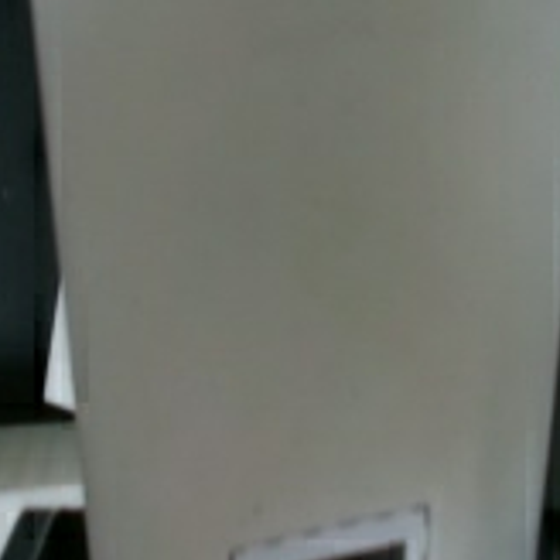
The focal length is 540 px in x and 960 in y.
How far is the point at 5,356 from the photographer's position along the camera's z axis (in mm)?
226

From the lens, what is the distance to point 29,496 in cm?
21.1

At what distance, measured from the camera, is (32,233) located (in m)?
0.219

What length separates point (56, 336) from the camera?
22.8 cm

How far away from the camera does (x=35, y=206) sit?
217mm

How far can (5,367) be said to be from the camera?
22.7 centimetres

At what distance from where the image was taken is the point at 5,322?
8.79 inches

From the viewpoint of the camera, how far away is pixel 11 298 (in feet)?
0.728

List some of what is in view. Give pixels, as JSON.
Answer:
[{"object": "panel", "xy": [291, 227]}]
